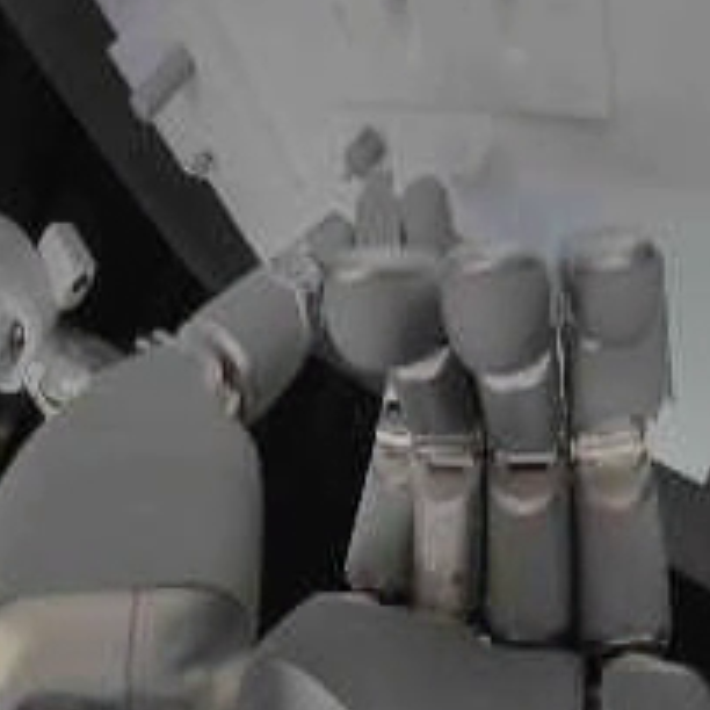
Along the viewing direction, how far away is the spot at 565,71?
0.112 metres

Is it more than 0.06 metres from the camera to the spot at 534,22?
yes

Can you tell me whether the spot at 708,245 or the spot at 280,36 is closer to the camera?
the spot at 708,245

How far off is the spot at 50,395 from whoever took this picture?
0.332 metres

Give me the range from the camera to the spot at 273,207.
0.322 metres

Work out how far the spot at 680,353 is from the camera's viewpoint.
0.157 metres

